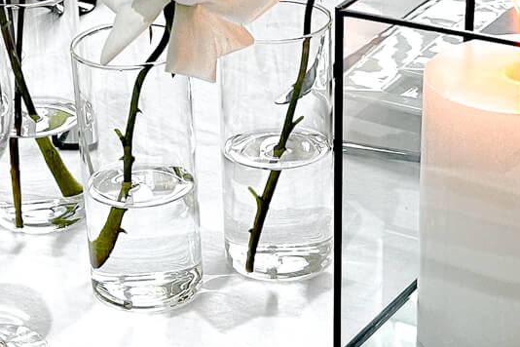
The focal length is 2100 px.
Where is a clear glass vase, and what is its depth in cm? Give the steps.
Pixel: (136, 173)
Opposite edges: (108, 25), (153, 306)
Size in pixels = sqrt((153 - 108)^2 + (306 - 25)^2) = 285 px
True size: about 13.4 cm
Depth = focal length * true size / size in pixels = 2100 * 13.4 / 285 = 98.7 cm
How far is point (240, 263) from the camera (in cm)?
104.2
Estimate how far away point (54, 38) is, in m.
1.081
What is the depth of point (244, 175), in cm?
100.5
